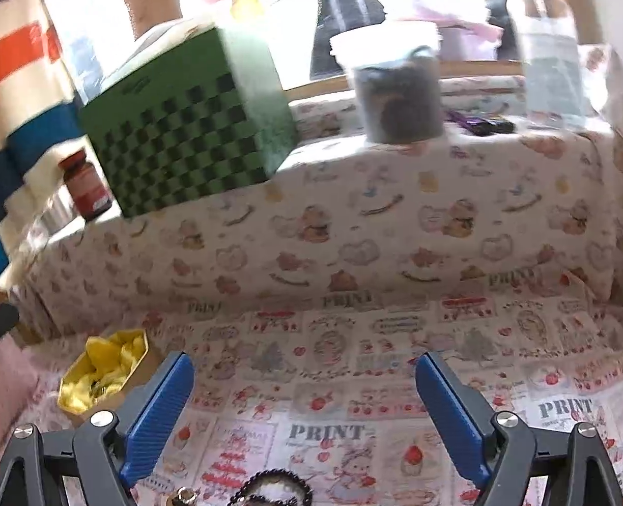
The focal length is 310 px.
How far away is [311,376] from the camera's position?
0.23 m

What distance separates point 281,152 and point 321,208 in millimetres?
64

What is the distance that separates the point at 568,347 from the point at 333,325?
209 millimetres

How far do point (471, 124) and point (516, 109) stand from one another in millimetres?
110

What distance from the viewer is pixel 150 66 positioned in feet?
0.64

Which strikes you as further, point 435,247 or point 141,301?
point 141,301

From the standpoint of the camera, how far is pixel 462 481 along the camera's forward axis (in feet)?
0.42

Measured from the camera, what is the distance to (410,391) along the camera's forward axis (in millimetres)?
198

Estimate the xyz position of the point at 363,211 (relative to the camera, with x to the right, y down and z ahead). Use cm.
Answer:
(4.5, -3.6, 26.6)

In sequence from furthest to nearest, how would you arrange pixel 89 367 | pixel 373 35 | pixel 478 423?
pixel 89 367
pixel 373 35
pixel 478 423

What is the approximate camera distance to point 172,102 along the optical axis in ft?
0.69

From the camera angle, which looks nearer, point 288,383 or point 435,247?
point 288,383

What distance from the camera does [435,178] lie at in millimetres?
238

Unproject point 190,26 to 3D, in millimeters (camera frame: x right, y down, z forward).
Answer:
(-104, -200, 205)

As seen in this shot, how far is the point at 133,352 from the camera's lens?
0.27 m

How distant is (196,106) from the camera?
0.21m

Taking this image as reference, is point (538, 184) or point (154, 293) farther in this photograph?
point (154, 293)

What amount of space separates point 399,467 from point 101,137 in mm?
361

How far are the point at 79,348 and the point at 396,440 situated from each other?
47.9cm

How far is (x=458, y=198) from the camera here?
24.2 centimetres

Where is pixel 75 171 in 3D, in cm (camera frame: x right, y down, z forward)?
(-32.4, -11.8, 33.0)

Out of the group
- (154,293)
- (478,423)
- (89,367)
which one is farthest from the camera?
(154,293)

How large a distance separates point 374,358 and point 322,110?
266mm
